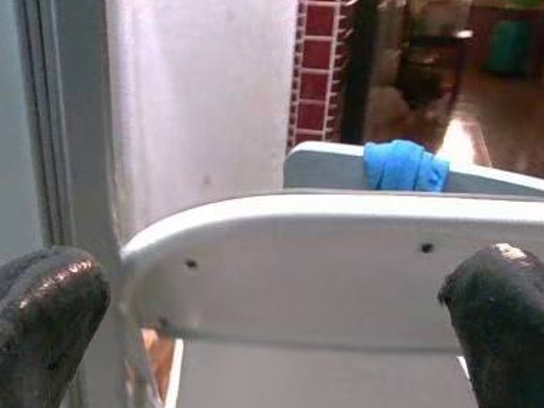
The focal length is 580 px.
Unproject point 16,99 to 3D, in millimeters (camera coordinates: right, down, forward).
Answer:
(-106, -43, 234)

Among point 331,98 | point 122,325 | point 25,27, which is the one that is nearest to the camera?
point 25,27

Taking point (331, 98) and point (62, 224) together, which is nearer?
point (62, 224)

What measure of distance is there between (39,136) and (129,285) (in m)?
0.100

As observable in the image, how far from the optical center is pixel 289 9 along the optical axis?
918mm

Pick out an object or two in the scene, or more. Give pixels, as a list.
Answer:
- white chair [398,269]

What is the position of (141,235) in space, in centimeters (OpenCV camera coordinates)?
(-6.8, 1.6, 29.4)

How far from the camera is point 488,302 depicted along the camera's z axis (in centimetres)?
9.0

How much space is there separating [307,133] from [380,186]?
230 mm

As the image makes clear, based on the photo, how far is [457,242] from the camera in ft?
1.021

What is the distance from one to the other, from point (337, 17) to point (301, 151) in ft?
0.795

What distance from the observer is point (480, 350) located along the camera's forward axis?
0.304 ft

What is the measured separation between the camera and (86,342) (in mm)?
90

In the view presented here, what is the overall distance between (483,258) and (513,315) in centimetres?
1.8

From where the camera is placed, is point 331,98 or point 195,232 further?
point 331,98

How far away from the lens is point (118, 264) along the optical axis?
11.60 inches

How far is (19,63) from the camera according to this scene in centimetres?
22.9

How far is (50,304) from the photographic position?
76mm
